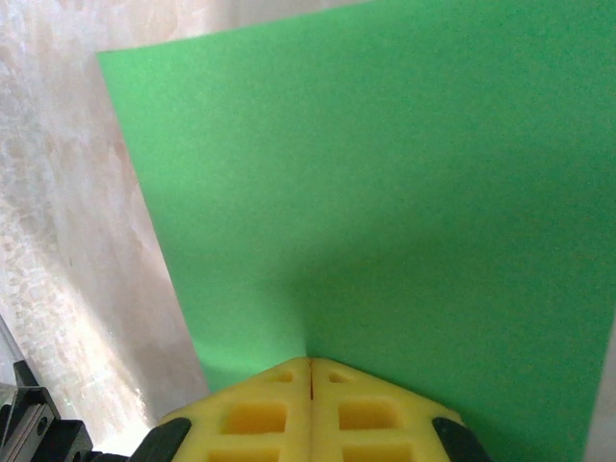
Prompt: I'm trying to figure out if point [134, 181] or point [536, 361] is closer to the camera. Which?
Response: point [536, 361]

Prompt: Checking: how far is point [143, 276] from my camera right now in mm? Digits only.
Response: 155

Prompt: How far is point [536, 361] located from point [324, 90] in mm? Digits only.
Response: 62

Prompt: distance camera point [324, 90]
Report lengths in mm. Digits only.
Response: 75

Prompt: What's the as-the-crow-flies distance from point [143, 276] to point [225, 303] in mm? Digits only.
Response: 59

